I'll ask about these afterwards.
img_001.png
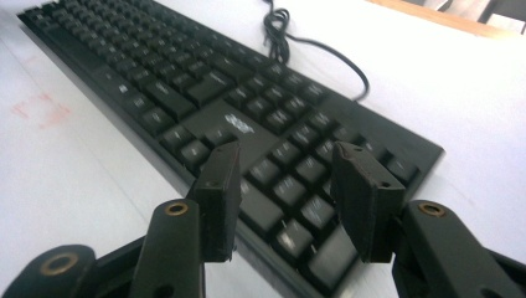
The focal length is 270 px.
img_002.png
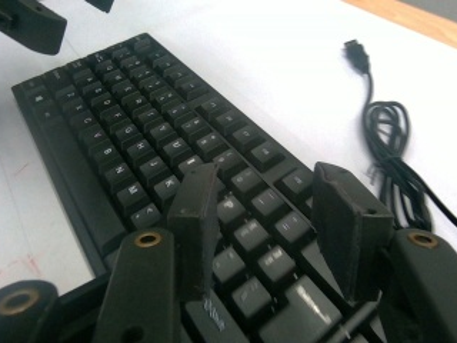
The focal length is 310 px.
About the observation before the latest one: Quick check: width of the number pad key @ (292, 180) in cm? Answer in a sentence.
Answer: The number pad key @ (292, 180) measures 1.4 centimeters across.
